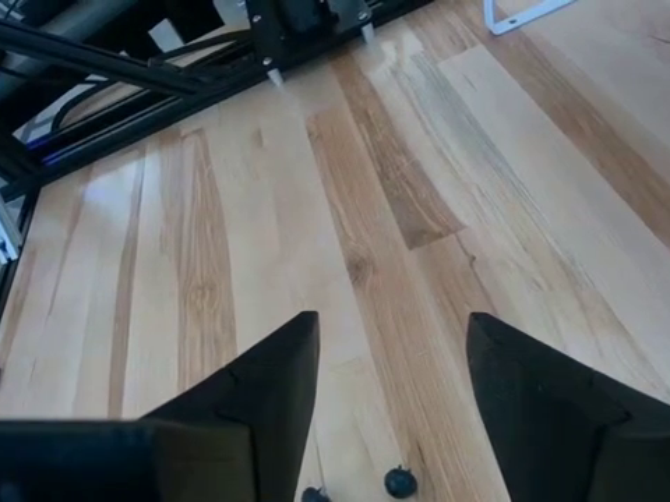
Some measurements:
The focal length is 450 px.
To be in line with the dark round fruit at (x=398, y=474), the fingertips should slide 0.5 in right.
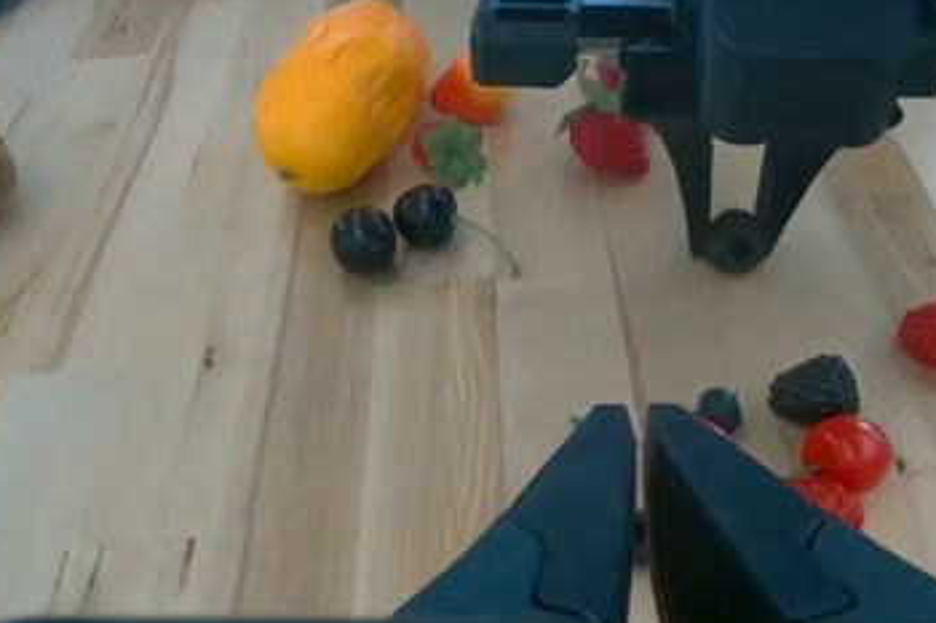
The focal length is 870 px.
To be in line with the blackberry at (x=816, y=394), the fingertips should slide 2.5 in right.
